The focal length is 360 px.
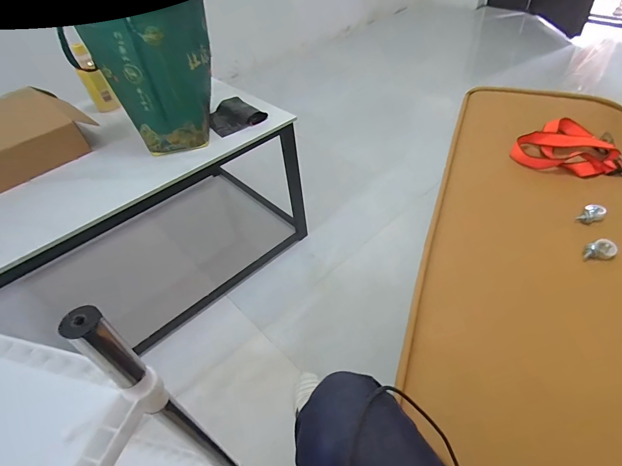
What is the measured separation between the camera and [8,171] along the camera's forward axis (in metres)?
0.83

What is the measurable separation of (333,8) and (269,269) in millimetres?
2205

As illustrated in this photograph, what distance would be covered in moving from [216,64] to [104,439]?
7.675 feet

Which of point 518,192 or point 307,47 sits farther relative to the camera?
point 307,47

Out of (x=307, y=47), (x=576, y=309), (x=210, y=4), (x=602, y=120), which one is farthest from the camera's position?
(x=307, y=47)

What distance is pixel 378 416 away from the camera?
1.197 feet

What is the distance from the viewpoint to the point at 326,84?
2632 millimetres

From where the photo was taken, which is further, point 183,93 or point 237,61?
point 237,61

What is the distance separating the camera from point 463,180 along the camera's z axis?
86.8 cm

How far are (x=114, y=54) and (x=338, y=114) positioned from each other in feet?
6.59

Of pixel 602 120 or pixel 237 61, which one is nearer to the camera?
pixel 602 120

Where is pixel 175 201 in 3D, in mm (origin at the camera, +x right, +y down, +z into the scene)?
(-522, -121, 1419)

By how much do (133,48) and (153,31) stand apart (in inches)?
2.07

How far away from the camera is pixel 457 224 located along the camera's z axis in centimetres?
78.6

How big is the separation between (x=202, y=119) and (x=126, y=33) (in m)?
0.22

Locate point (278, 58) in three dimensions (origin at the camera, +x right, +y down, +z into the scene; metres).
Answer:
(-0.216, -1.213, 2.501)

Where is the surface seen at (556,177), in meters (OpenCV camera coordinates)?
(0.601, -0.136, 0.842)

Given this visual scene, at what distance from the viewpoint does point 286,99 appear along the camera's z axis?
2547 mm

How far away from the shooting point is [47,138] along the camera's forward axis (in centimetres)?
84.1

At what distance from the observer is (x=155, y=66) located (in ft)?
2.49

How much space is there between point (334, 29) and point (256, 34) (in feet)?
1.90

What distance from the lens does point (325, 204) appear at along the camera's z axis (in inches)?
53.65

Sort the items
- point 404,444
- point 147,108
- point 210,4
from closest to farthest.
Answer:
point 404,444
point 147,108
point 210,4
